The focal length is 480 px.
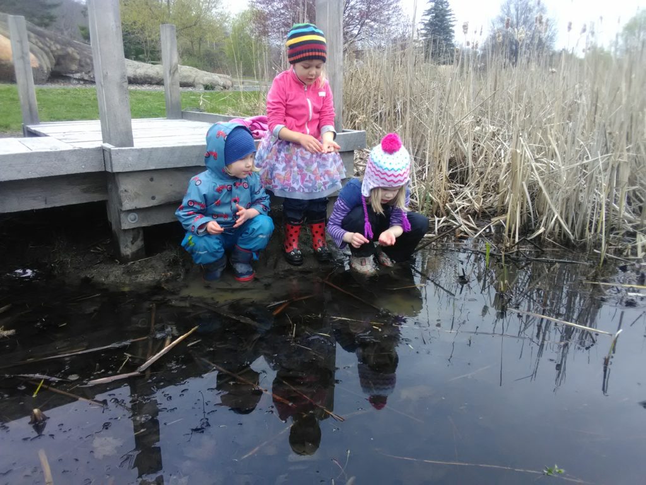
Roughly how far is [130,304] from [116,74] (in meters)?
1.26

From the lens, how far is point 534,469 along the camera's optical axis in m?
1.51

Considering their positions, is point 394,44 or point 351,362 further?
point 394,44

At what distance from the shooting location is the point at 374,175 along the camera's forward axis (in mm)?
2822

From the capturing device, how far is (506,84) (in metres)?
4.53

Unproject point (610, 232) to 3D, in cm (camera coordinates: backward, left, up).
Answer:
(-345, -206, 7)

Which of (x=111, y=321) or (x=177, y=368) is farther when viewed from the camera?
(x=111, y=321)

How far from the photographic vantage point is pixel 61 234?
352 cm

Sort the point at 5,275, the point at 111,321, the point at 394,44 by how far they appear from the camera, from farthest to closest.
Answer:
the point at 394,44 → the point at 5,275 → the point at 111,321

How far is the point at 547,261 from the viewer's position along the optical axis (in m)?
3.29

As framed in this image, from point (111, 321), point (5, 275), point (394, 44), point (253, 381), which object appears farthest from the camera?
point (394, 44)

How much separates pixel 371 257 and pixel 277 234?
82cm

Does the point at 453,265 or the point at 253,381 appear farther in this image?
the point at 453,265

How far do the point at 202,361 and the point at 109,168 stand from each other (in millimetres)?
1356

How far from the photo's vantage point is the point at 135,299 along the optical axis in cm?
270

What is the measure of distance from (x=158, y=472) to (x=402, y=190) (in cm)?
203

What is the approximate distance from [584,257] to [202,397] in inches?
108

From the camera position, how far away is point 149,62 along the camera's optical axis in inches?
887

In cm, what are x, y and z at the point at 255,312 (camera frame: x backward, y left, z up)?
(-257, 36, -37)

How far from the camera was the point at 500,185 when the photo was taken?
399cm

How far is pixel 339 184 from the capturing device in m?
3.25

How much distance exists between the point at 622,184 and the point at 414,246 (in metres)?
1.49

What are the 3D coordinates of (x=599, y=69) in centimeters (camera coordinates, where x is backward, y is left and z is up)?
(-321, -184, 115)
